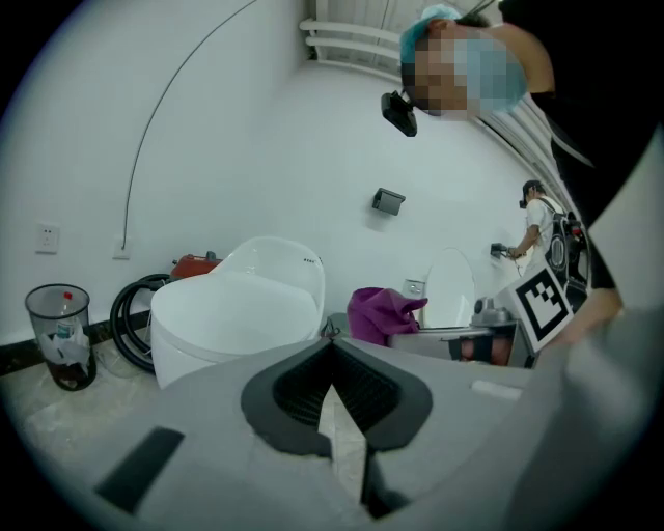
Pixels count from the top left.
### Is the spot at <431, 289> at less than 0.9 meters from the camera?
Yes

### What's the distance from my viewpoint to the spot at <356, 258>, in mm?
981 millimeters, roughly.

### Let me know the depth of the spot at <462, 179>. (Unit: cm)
The depth is 98.8 centimeters.

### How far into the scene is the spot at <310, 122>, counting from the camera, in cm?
The depth is 96.9 centimeters.

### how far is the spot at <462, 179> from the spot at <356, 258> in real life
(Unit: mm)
I'd say 1145 millimeters.

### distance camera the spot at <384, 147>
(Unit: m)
Roughly 0.977 meters from the viewpoint.

